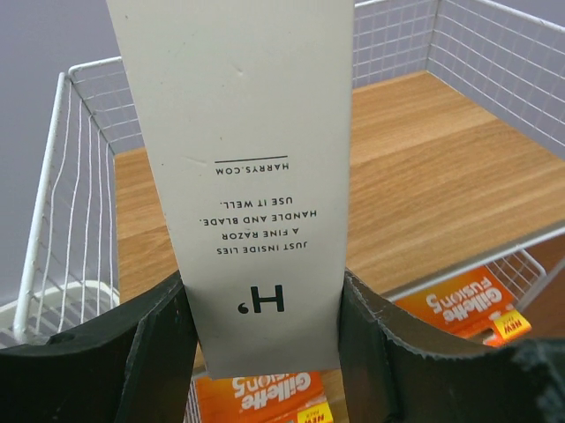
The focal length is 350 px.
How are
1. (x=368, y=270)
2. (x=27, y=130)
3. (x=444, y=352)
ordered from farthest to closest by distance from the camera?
1. (x=27, y=130)
2. (x=368, y=270)
3. (x=444, y=352)

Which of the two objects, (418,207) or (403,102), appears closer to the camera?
(418,207)

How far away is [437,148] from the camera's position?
0.802ft

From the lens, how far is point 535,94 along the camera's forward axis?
0.232m

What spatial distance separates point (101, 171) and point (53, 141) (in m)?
0.064

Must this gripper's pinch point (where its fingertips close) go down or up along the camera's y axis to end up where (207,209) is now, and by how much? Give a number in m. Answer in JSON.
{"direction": "up", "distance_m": 0.026}

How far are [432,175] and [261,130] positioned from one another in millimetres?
177

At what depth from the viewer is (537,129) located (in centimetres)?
24.0

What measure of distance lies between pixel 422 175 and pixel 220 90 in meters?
0.184

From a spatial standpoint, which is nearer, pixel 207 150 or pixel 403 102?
pixel 207 150

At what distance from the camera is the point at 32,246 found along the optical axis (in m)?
0.127

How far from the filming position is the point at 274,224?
95 mm

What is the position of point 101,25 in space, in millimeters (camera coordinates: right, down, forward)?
(-162, -163, 294)

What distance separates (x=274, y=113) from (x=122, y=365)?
6.3 centimetres

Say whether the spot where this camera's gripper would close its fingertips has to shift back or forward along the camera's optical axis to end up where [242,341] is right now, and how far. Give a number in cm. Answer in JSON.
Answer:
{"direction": "back", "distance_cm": 3.1}

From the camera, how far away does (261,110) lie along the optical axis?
0.079m

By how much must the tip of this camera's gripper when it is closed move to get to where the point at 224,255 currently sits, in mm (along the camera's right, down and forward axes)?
(-10, -13, -48)

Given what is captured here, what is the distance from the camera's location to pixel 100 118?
25.7 centimetres

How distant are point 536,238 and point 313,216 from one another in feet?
0.555

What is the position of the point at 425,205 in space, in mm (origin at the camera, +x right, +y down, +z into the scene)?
(84, -5, 210)

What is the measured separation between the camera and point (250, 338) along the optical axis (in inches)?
4.59

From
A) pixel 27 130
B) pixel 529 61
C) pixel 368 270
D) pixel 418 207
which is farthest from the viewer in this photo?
pixel 27 130

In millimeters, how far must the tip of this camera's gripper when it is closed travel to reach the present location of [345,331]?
46

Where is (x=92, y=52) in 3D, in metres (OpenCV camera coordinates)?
(-0.176, -0.146, 0.306)

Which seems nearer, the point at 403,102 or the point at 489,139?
the point at 489,139

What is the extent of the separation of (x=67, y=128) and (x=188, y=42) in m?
0.165

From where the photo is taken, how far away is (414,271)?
0.592 ft
